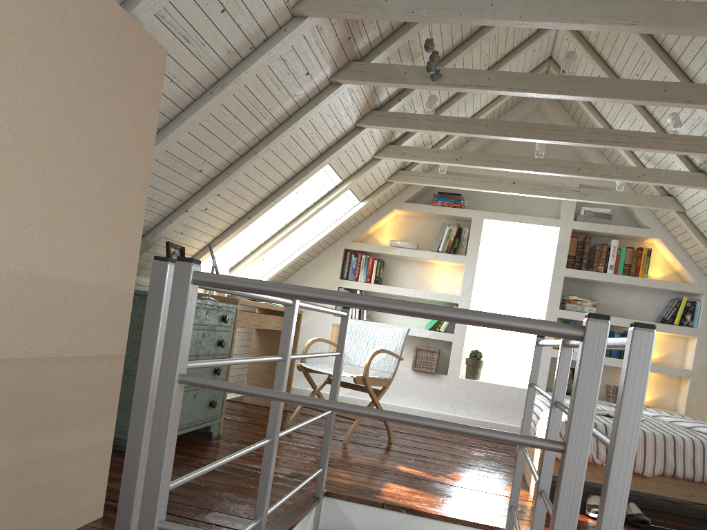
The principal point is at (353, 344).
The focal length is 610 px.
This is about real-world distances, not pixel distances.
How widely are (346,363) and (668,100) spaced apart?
2.51 metres

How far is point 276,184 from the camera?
138 inches

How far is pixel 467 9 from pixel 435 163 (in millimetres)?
1839

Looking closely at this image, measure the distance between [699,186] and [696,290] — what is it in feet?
4.27

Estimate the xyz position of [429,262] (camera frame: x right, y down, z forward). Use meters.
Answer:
(0.66, -0.71, 5.27)

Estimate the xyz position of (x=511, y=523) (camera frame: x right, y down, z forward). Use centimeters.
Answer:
(64, 72, 244)

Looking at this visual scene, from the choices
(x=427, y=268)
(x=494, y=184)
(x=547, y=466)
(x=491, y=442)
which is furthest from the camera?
(x=427, y=268)

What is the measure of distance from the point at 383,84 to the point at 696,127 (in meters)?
1.85

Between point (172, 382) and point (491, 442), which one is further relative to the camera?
point (491, 442)

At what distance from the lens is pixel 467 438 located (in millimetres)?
4804

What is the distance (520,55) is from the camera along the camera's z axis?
3924 millimetres

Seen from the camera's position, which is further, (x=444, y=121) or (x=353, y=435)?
(x=353, y=435)

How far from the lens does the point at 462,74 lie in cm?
272

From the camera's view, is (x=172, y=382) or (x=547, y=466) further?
(x=547, y=466)

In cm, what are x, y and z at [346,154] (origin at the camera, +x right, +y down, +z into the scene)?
(-4, -116, 373)

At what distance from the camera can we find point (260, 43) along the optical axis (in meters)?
2.32

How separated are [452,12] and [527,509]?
2173 millimetres

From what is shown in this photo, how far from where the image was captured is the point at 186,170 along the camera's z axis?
279cm

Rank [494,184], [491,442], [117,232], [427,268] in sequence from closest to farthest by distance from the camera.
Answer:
[117,232] < [494,184] < [491,442] < [427,268]

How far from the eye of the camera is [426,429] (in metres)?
4.94

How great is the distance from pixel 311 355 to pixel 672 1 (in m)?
1.67

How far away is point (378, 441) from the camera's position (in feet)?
13.5

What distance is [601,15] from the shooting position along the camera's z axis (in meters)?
2.03
